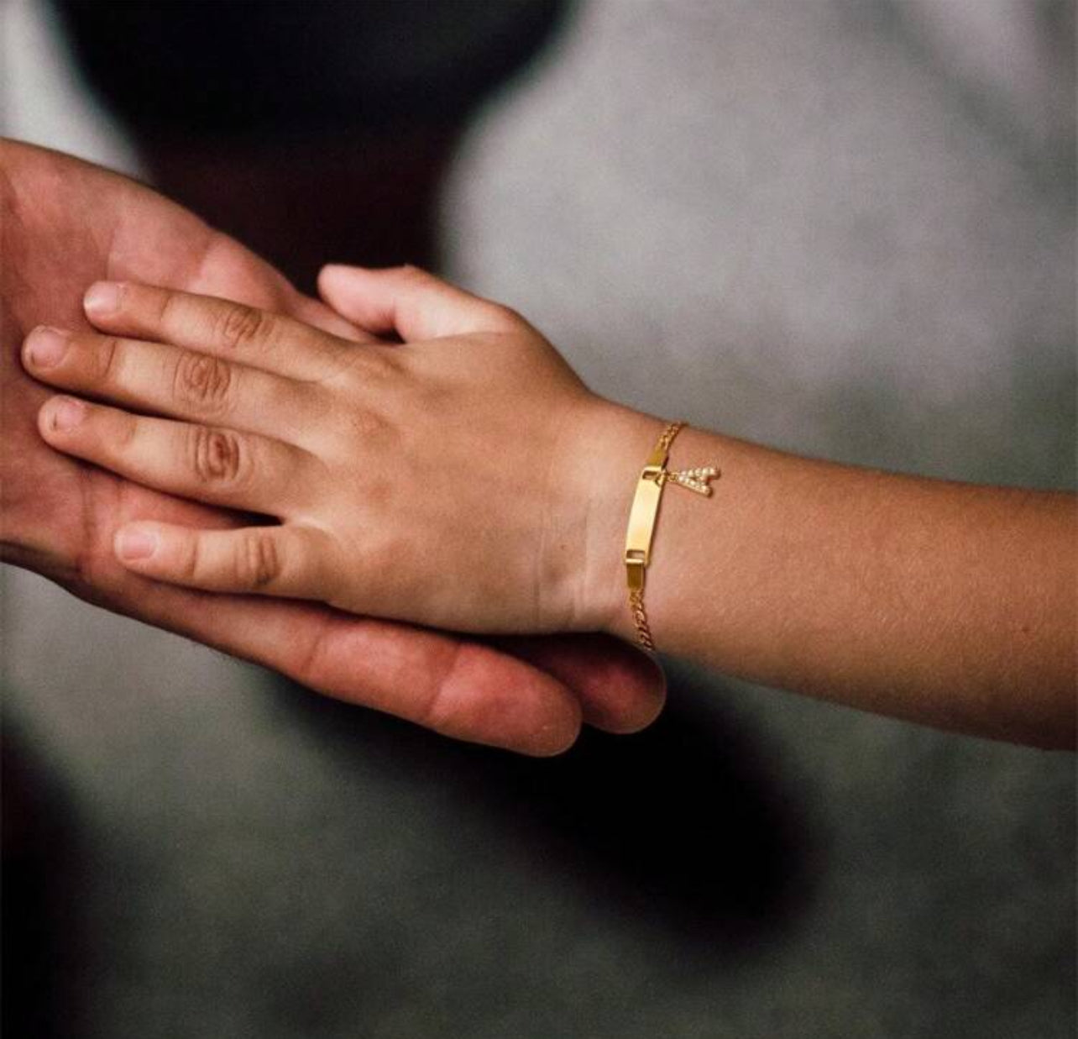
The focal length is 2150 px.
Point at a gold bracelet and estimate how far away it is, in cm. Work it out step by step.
Location: (651, 515)
Edge pixels: (641, 644), (679, 422)
Size in pixels = sqrt((679 - 641)**2 + (644 - 422)**2) = 225 px
Real size ~ 4.7 cm
Depth = focal length * real size / size in pixels = 2150 * 4.7 / 225 = 44.9 cm
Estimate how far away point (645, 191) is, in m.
0.650
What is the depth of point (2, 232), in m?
0.464
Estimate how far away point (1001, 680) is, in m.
0.428
